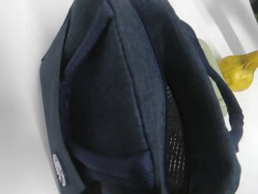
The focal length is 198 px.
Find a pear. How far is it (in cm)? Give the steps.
Position in the image: (239, 73)
Edges: (237, 55), (243, 90)
Span in the image = sqrt((243 - 237)**2 + (90 - 55)**2) = 36 px
Real span ~ 6.7 cm
Distance from the camera = focal length * real span / span in the image = 198 * 6.7 / 36 = 36.9 cm
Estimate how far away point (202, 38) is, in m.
0.453
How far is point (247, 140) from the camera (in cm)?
41.2
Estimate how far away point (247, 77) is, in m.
0.357
